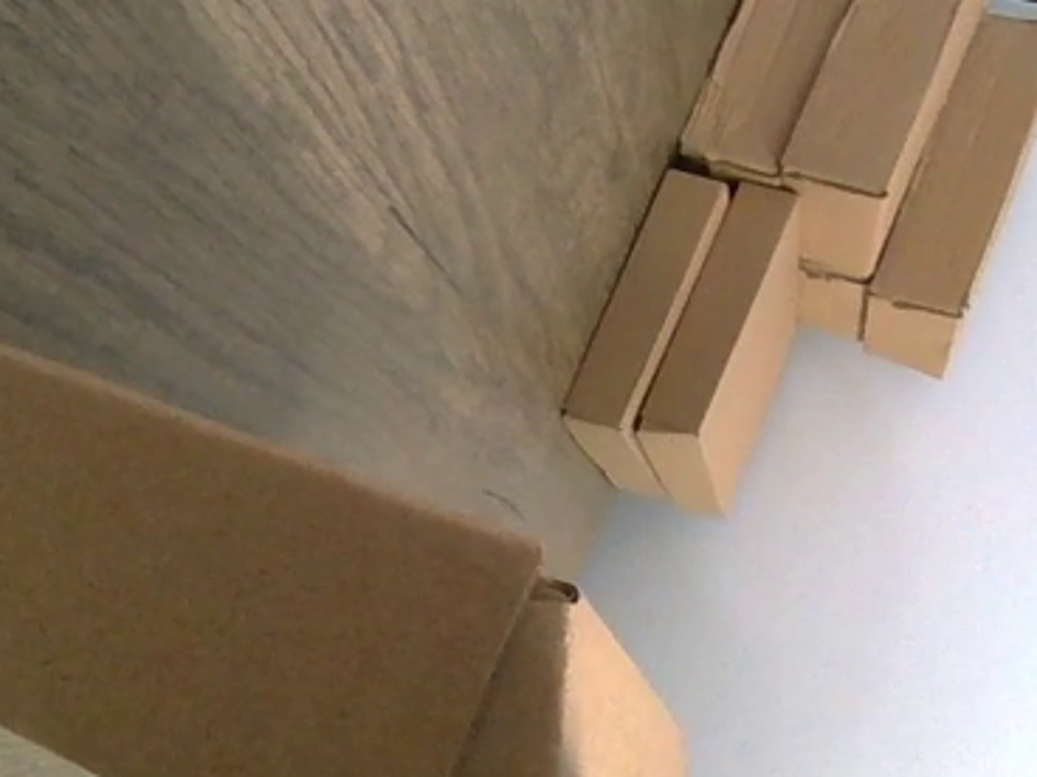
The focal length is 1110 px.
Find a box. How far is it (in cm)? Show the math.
Position in the image: (280, 648)
Edges: (22, 737), (149, 402)
Span in pixels = sqrt((149 - 22)**2 + (737 - 402)**2) = 358 px
True span ~ 3.1 cm
Distance from the camera = focal length * true span / span in pixels = 1110 * 3.1 / 358 = 9.6 cm
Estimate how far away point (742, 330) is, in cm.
54.1
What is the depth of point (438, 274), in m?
0.36
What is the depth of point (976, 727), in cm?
67.5
